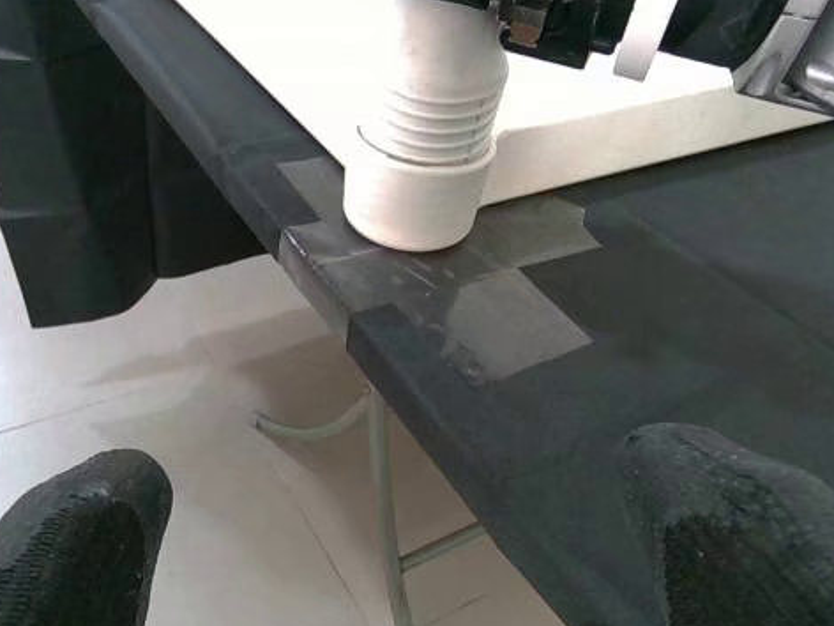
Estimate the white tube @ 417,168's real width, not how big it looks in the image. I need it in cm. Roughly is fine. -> 5 cm
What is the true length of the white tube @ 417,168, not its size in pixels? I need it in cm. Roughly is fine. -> 9 cm
